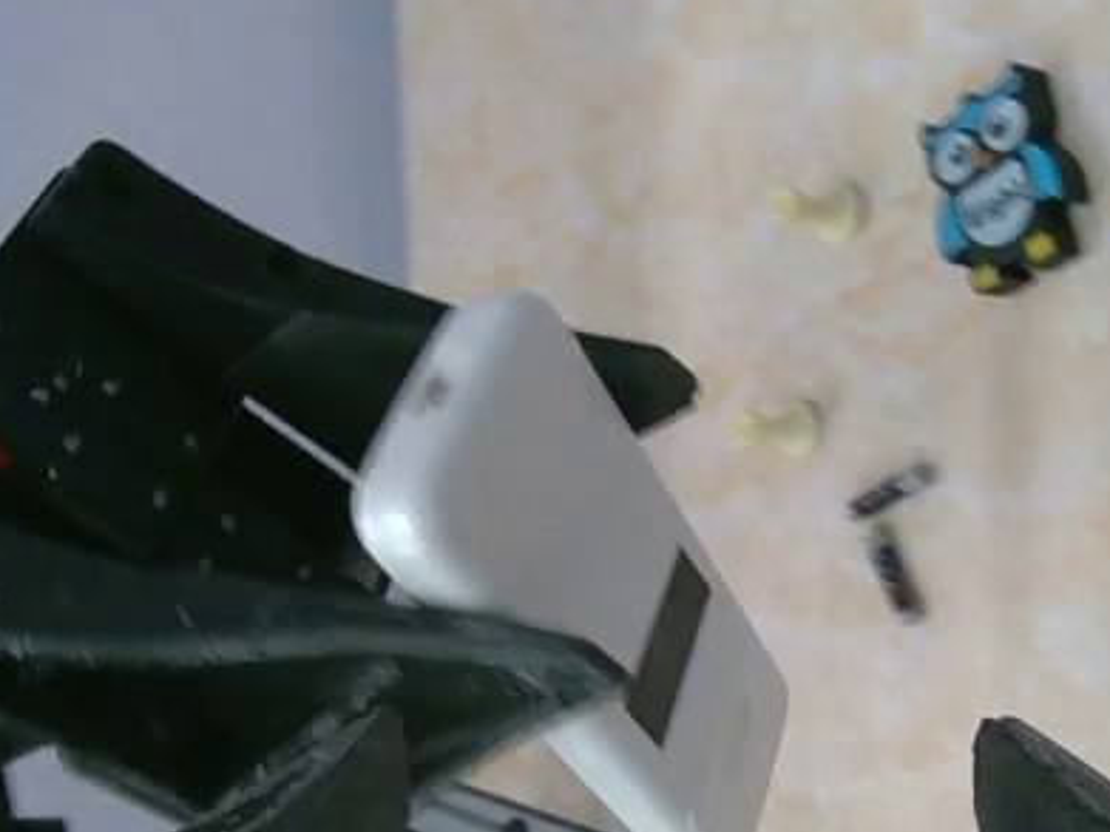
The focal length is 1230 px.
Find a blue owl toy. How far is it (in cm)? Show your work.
Location: (1009, 177)
Endpoints: (940, 204), (1071, 156)
Size in pixels = √((1071 - 940)² + (204 - 156)²) = 140 px
Real size ≈ 5.1 cm
Depth = focal length × real size / size in pixels = 1230 × 5.1 / 140 = 44.8 cm
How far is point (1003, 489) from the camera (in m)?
0.462
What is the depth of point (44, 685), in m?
0.181
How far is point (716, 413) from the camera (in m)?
0.593
